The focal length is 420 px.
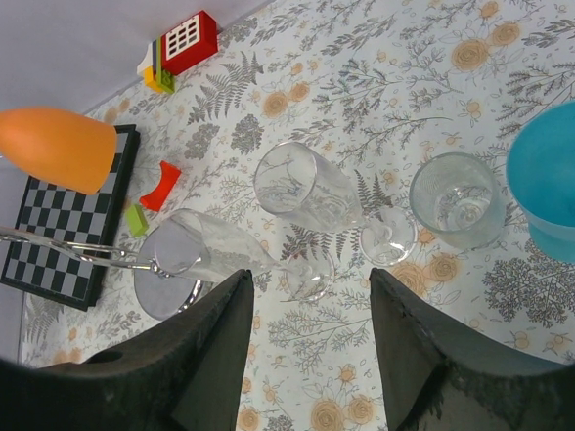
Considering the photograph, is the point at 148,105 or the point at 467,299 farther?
the point at 148,105

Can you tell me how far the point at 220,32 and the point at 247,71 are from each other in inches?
4.45

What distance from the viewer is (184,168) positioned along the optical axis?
673mm

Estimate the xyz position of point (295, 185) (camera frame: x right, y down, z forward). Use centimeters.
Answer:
(0.6, -2.1, 29.4)

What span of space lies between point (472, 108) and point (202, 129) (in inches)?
15.81

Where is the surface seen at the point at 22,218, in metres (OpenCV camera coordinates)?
(-0.522, 0.006, 0.864)

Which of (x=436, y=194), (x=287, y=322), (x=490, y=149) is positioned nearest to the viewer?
(x=436, y=194)

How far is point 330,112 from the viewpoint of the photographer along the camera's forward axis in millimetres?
547

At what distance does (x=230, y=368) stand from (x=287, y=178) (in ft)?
0.658

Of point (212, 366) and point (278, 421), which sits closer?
point (212, 366)

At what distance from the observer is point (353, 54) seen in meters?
0.550

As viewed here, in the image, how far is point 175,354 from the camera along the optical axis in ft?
0.249

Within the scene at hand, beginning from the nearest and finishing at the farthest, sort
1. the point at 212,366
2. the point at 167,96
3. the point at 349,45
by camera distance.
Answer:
1. the point at 212,366
2. the point at 349,45
3. the point at 167,96

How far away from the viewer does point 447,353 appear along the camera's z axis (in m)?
0.072

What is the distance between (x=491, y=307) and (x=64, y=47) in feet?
2.499

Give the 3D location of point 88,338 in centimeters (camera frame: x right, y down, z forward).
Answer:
(-32.2, 20.0, 70.0)

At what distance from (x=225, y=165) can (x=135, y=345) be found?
0.555 meters

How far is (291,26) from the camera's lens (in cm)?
62.3

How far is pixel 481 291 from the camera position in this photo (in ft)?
1.304

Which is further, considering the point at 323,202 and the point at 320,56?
the point at 320,56

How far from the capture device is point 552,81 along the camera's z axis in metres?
0.408

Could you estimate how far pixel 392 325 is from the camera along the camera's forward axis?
10.5 cm

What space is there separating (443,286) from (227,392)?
0.358 metres
